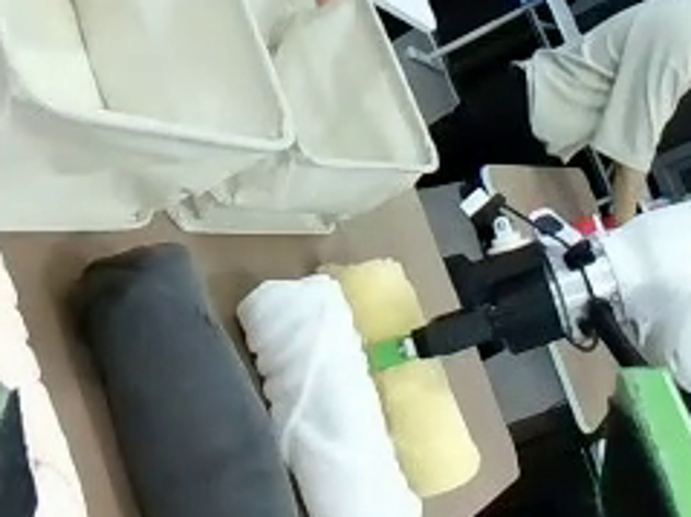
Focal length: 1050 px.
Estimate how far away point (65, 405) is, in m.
0.569
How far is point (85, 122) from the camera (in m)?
0.484
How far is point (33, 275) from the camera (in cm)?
59.8
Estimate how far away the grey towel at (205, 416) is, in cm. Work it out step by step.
Physical size ≈ 8.4 cm
Edges: (120, 445), (257, 399)
Size in the image = √((257 − 120)² + (445 − 399)²) = 145 px
Distance from the camera = focal length × physical size ÷ size in the image = 1050 × 8.4 ÷ 145 = 60.8 cm
